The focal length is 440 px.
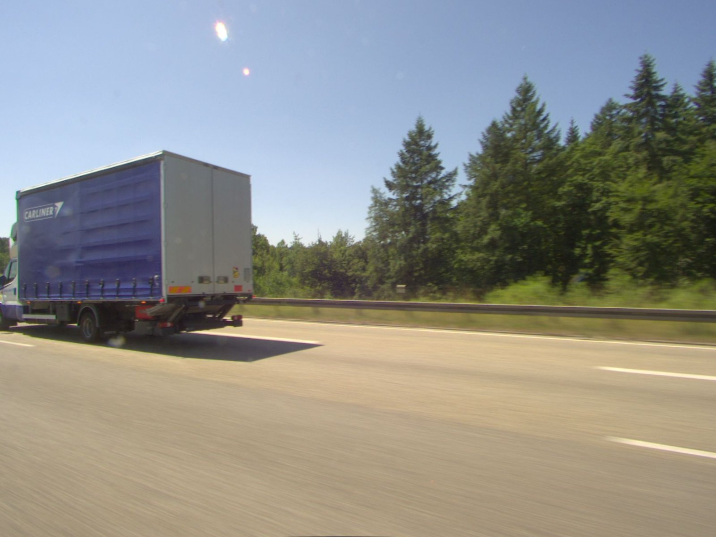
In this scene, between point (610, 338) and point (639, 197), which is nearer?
point (610, 338)

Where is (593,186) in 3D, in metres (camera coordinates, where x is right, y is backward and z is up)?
(24.43, -47.12, 8.19)

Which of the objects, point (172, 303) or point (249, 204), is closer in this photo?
point (172, 303)

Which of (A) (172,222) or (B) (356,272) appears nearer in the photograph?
(A) (172,222)

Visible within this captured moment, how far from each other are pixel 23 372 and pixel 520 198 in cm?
4697

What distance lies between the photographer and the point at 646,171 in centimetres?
4722

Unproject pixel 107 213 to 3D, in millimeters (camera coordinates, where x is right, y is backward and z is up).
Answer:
(-5696, -9733, 1208)

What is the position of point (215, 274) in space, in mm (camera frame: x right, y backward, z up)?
(-2817, -8530, -127)

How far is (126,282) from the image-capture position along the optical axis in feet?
30.7

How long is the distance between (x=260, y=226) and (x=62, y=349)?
482cm

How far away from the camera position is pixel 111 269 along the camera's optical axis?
377 inches

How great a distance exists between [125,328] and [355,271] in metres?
57.4

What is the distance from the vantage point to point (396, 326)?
14.7 m

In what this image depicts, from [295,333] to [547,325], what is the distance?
7.19 m

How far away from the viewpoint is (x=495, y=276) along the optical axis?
48.3 m

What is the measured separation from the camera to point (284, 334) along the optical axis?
1179 cm

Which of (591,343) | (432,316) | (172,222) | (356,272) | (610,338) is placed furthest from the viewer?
(356,272)

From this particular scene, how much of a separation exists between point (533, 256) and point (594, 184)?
30.8ft

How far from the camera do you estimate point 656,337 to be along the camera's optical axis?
1146 cm

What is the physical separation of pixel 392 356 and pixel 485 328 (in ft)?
18.8

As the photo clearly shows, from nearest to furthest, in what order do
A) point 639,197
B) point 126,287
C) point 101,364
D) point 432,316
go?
point 101,364 → point 126,287 → point 432,316 → point 639,197

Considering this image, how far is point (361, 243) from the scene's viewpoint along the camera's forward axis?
6877 centimetres

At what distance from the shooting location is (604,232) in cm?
4648
